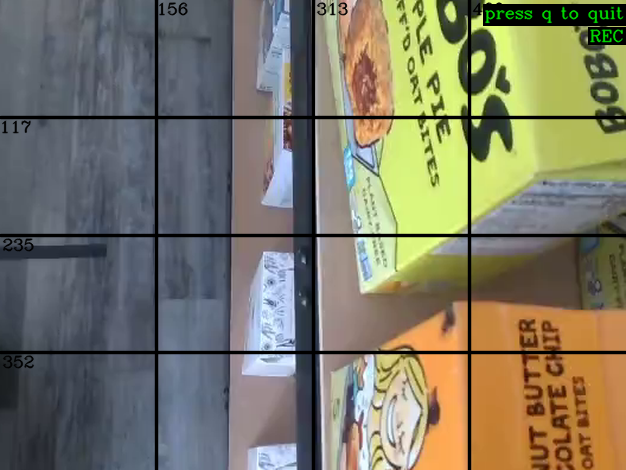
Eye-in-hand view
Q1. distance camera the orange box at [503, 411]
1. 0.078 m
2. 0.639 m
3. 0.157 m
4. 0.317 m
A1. 3

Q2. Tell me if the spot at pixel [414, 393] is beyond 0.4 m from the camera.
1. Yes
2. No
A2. 2

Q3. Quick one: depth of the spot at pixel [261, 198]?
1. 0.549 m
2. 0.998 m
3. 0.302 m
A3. 2

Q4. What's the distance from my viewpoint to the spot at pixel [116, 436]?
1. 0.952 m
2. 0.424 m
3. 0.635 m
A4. 1

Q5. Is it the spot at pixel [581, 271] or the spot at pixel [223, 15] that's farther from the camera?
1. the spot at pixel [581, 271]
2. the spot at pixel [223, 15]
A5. 2

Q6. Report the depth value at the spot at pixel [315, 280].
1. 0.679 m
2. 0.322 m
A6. 2

